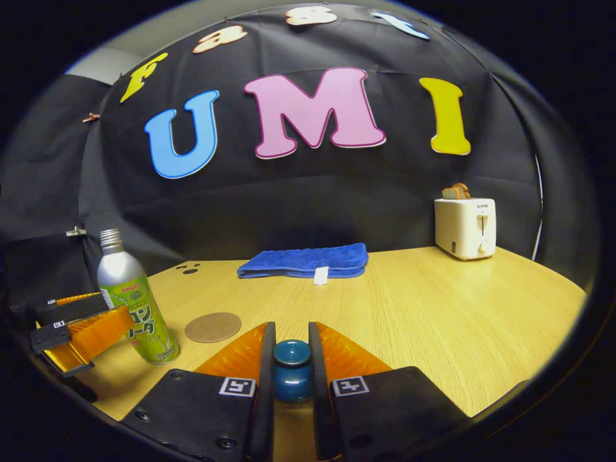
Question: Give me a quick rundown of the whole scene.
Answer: A gripper with orange fingers is at a light wood table, with a teal cup-like object between its jaws. A green and silver bottle and a round brown disc are on the left, a blue towel is at the back, and a white toaster is on the right. Black fabric hangs behind with colorful letters on it, including a big UMI.

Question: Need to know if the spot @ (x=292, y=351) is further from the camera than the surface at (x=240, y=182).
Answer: No

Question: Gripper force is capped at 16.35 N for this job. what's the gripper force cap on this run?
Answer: 16.35 N

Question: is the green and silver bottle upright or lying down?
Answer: Upright

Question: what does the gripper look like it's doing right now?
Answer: Gripping or handling a teal cup-like object

